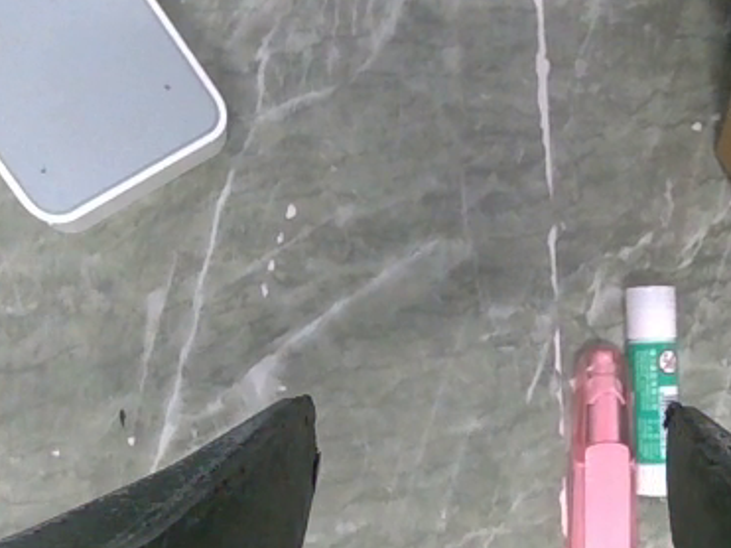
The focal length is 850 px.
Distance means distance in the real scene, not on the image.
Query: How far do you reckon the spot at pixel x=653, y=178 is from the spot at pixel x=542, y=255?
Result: 0.060 m
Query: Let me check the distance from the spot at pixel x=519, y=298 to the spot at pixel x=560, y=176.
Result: 0.053 m
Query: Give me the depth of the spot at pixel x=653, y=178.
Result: 0.342 m
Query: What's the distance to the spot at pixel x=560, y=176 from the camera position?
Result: 0.337 m
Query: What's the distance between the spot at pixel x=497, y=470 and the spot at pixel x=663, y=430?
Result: 0.066 m
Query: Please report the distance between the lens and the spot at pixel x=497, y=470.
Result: 0.320 m
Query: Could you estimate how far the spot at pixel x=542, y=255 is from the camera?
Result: 0.332 m
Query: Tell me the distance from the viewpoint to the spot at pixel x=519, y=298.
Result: 0.328 m
